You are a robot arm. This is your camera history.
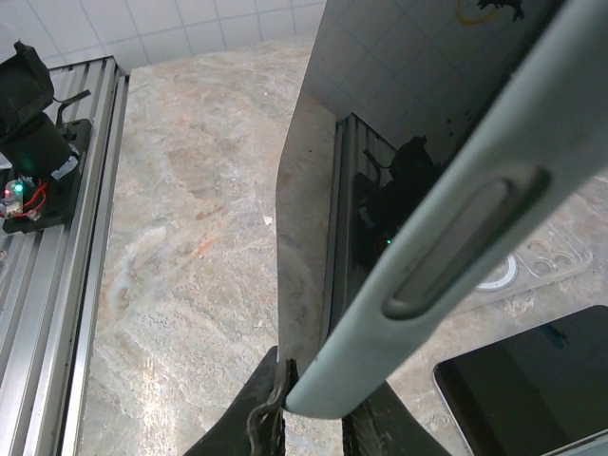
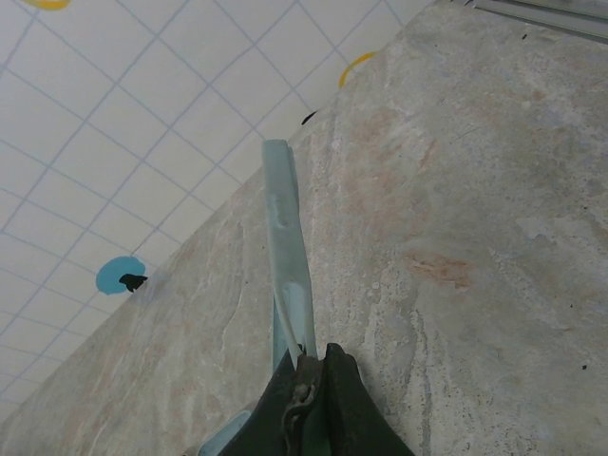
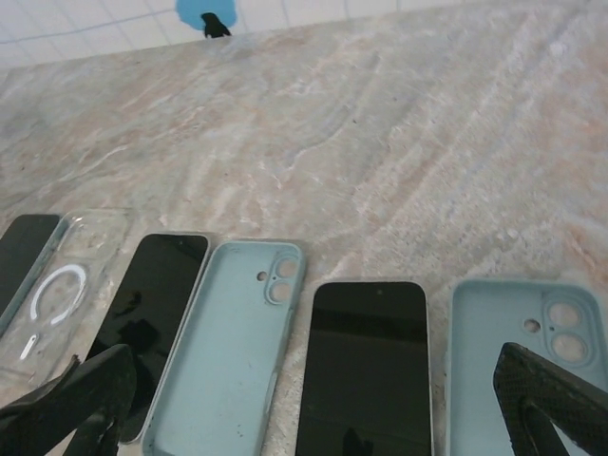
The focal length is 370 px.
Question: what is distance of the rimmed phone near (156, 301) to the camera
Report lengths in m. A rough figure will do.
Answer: Its depth is about 0.27 metres.

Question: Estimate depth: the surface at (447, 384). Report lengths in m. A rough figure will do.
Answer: Its depth is about 0.19 metres.

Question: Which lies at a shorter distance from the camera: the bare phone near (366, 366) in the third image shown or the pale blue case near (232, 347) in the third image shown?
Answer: The bare phone is nearer the lens.

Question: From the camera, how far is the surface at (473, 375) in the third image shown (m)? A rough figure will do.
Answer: 0.20 metres, roughly.

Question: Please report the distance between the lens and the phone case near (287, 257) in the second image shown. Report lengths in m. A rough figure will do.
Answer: The phone case near (287, 257) in the second image shown sits about 0.10 metres away.

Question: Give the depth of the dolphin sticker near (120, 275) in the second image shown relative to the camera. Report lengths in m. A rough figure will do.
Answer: Looks like 0.59 metres.

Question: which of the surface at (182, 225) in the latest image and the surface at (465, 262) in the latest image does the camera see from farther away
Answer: I'd go with the surface at (182, 225) in the latest image.

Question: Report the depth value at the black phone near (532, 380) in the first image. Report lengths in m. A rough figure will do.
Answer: It's about 0.25 metres away.

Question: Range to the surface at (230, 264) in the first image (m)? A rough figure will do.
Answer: 0.34 metres from the camera.

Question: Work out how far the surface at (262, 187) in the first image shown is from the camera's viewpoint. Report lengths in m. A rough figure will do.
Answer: It's roughly 0.40 metres from the lens.

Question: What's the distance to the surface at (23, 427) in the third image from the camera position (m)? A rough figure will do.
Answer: Approximately 0.06 metres.

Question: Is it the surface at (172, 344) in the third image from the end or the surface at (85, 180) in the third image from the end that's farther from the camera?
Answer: The surface at (85, 180) in the third image from the end, it's more distant.

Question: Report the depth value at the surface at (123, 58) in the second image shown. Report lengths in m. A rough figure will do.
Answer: Roughly 0.41 metres from the viewpoint.

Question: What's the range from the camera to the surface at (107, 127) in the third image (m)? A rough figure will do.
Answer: The surface at (107, 127) in the third image sits about 0.45 metres away.

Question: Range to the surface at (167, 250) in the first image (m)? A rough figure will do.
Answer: The depth is 0.36 metres.

